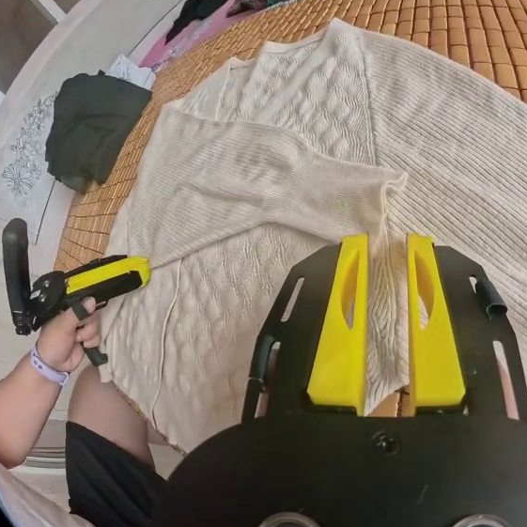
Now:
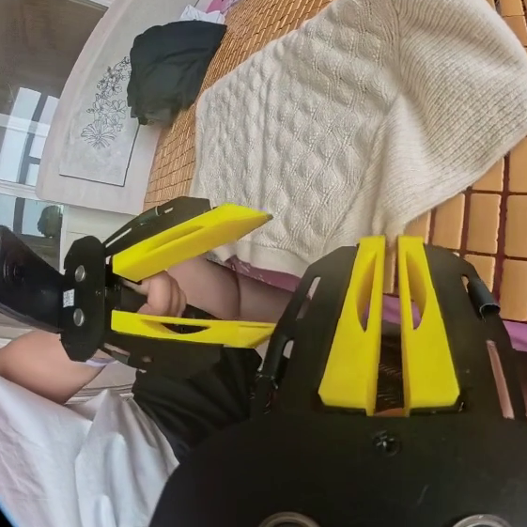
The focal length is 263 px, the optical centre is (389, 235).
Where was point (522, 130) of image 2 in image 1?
hidden
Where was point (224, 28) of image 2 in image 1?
[149, 94]
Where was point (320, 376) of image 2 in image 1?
on the gripper
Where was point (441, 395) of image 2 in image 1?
on the gripper
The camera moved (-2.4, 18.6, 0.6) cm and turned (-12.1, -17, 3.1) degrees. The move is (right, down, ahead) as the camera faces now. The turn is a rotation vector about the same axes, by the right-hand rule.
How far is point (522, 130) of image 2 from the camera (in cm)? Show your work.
Same point in image 1: hidden, so can't triangulate
Depth by eye ~ 15.5 cm
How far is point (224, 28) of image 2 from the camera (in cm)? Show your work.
Same point in image 1: (149, 94)
Lens distortion: too large to triangulate
Depth by eye ~ 60.0 cm
